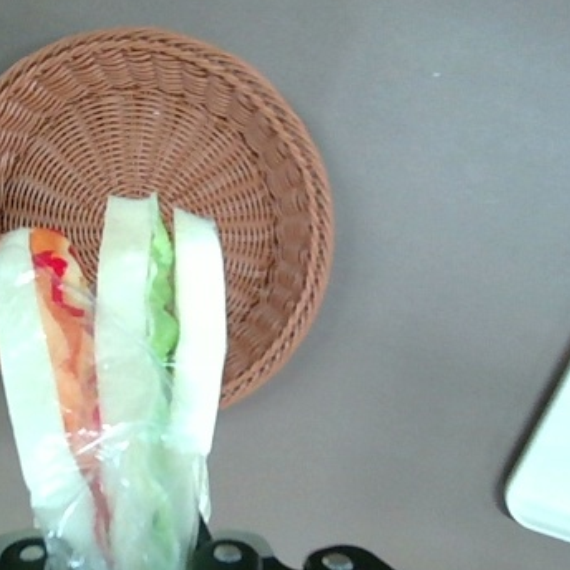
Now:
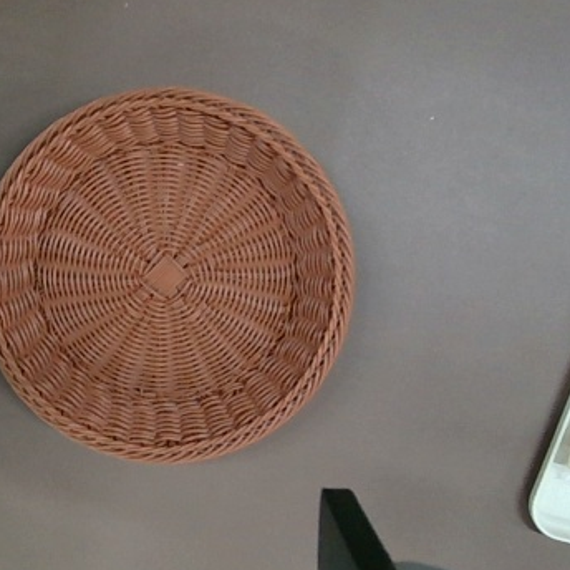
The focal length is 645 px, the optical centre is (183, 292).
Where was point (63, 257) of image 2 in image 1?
[30, 206]
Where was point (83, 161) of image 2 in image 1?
[53, 104]
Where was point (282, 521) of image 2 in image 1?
[247, 488]
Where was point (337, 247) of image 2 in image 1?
[315, 213]
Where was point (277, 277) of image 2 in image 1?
[254, 240]
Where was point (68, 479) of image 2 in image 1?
hidden
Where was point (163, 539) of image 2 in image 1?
hidden
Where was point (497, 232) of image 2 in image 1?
[498, 205]
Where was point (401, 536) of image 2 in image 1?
[369, 511]
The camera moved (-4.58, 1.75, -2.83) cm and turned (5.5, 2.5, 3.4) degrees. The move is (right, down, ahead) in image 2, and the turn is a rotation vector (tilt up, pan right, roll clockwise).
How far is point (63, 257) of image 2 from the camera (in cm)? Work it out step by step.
Match in image 1: (30, 206)
Lens distortion: small
Corrected for the turn = (30, 206) rotated by (-5.5, -2.5, -3.4) degrees = (-2, 278)
Disparity in x = -2 - 63 = -65 px
Pixels from centre = -2 - 183 = -185 px
Depth = (focal length × move right - pixels from centre × move ahead) / disparity = (645 × (-4.58) - (-185) × (-2.83)) / (-65) = (-2954.1 - 523.55) / (-65) = -3477.65 / (-65) = 53.5 cm
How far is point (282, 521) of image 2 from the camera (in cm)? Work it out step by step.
Match in image 1: (247, 488)
Lens distortion: small
Corrected for the turn = (247, 488) rotated by (-5.5, -2.5, -3.4) degrees = (234, 553)
Disparity in x = 234 - 282 = -48 px
Pixels from centre = 234 - 183 = 51 px
Depth = (focal length × move right - pixels from centre × move ahead) / disparity = (645 × (-4.58) - 51 × (-2.83)) / (-48) = (-2954.1 - (-144.33)) / (-48) = -2809.77 / (-48) = 58.5 cm
